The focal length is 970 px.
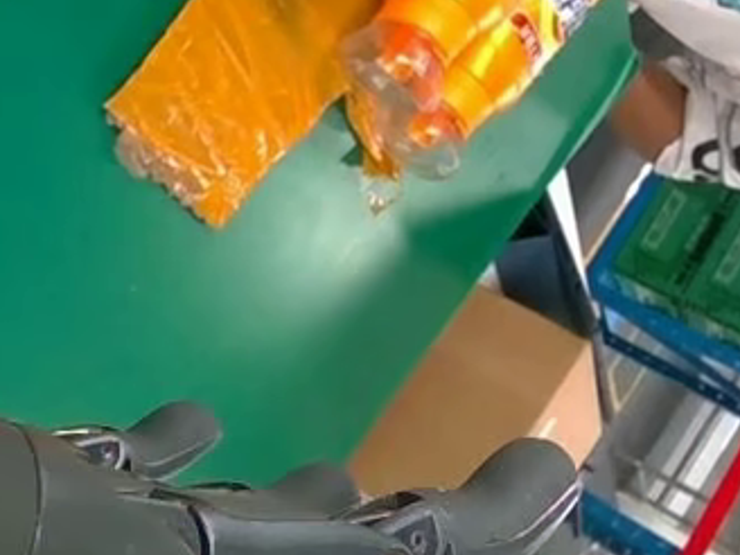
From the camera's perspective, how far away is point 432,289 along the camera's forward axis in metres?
0.780

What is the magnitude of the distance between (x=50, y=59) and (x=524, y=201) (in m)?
0.511

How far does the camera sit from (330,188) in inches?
24.14

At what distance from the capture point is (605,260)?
8.725ft

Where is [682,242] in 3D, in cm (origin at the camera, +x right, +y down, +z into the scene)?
(82.4, -9.3, 259.2)

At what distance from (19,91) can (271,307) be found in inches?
9.89

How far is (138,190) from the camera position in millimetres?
485

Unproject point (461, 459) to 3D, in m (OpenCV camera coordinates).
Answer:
(0.073, 0.146, 0.790)

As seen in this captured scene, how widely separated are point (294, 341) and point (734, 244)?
212.5 cm

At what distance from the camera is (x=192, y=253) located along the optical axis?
0.538 meters

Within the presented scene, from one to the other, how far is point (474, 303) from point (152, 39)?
1.496ft

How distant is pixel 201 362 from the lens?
0.586 metres

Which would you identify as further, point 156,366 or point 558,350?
point 558,350

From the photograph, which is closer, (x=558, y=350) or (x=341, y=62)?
(x=341, y=62)

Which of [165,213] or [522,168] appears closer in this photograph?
[165,213]

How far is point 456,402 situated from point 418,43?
37.2 cm

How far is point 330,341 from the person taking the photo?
0.694m

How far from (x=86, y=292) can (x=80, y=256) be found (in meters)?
0.023

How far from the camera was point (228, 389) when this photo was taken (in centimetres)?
62.1

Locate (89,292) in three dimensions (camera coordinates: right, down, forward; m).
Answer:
(-0.143, 0.007, 0.489)

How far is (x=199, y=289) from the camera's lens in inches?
21.90
